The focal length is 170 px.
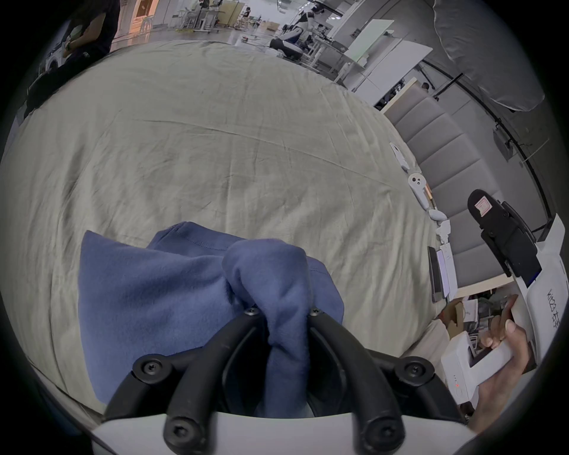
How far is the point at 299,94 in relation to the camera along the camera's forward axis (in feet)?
1.217

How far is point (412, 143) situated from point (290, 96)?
30.24 inches

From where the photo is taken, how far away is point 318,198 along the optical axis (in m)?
0.234

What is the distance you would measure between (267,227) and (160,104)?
273mm

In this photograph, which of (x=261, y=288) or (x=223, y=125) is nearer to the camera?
(x=261, y=288)

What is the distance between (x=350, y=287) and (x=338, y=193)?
5.76 inches

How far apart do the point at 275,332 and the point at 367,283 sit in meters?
0.186

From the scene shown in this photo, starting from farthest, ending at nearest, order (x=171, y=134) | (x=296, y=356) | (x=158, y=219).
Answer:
(x=171, y=134)
(x=158, y=219)
(x=296, y=356)

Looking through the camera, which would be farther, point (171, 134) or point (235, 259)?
point (171, 134)

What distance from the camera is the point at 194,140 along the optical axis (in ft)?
0.590

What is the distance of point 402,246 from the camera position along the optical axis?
11.87 inches

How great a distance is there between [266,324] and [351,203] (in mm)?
239

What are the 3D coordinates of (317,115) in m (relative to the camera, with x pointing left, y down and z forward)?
(-0.081, -0.277, 0.351)

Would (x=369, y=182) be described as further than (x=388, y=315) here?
Yes

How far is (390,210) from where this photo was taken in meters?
0.328

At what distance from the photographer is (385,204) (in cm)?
32.7

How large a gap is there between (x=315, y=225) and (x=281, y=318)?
142 millimetres

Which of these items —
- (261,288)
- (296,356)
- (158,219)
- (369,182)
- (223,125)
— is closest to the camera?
(296,356)

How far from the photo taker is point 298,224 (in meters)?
0.201

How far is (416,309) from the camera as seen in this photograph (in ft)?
0.855

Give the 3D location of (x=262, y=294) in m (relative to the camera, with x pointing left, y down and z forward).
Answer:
(0.013, 0.040, 0.098)

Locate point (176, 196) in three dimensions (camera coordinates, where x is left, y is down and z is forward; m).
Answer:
(0.111, -0.033, 0.148)

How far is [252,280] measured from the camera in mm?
103
